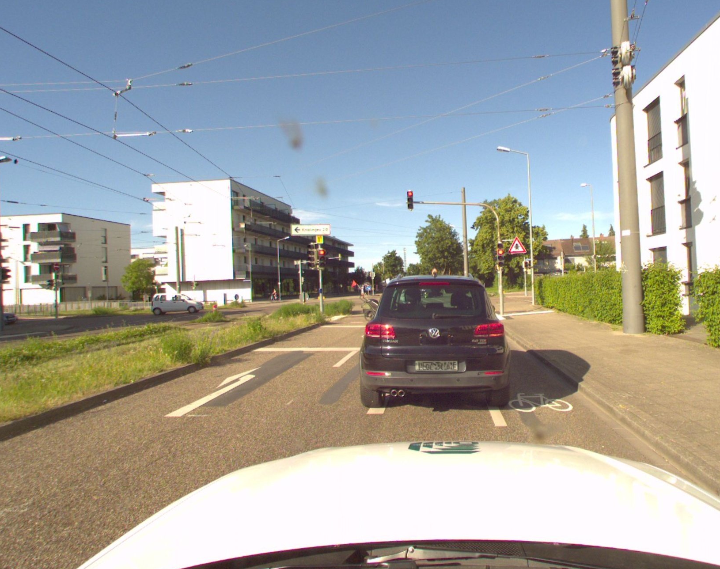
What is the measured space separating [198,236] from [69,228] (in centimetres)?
2044

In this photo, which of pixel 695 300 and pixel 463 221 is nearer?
pixel 695 300

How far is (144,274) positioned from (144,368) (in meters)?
63.1

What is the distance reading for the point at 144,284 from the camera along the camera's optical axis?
65700 mm

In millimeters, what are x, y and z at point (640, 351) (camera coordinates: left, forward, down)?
(-5309, 7288, 1255)

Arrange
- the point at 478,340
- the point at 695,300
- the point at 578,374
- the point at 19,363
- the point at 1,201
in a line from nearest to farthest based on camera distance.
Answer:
the point at 478,340 < the point at 578,374 < the point at 695,300 < the point at 19,363 < the point at 1,201

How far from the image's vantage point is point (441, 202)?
19304mm

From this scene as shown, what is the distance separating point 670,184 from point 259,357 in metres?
14.9

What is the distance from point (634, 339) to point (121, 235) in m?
82.3

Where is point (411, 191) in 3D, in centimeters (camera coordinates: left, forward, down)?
(-245, 1939, -422)

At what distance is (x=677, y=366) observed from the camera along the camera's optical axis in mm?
5861

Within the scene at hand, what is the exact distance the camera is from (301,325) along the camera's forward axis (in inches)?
609

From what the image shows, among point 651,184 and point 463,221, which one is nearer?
point 651,184

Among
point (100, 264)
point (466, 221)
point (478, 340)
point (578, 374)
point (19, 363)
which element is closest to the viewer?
point (478, 340)

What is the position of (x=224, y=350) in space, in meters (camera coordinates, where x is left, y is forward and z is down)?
(2.82, 10.09, 1.41)

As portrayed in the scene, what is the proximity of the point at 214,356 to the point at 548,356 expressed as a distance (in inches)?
261

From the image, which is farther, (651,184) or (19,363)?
(651,184)

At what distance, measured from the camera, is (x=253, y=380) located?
24.4ft

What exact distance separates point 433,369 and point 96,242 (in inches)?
3123

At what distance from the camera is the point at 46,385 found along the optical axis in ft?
25.8

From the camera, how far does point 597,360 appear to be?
6904mm

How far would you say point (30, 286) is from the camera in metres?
68.6

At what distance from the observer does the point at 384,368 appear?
4.88 meters
